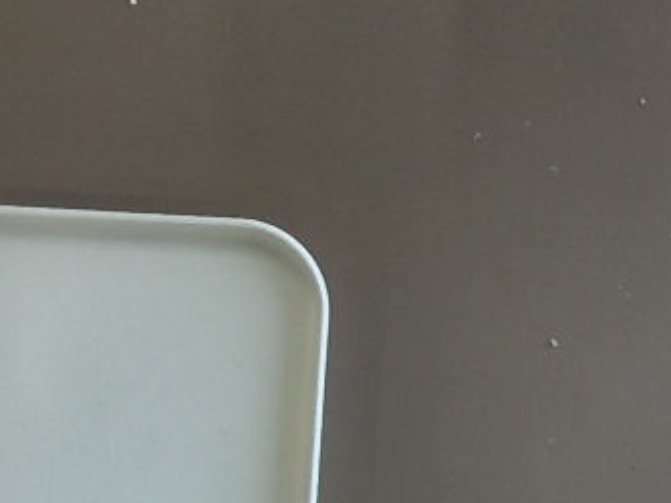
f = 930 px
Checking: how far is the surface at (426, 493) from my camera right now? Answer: ~35.5 cm.
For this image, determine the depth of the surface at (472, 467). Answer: ~35.3 cm.
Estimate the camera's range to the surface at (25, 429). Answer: ~37.3 cm.
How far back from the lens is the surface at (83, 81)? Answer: ~37.3 cm.
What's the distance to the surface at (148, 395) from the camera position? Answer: ~36.7 cm.
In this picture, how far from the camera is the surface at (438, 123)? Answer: ~35.4 cm.
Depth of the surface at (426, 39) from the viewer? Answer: ~35.5 cm.
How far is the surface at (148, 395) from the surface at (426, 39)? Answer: ~17.2 cm.
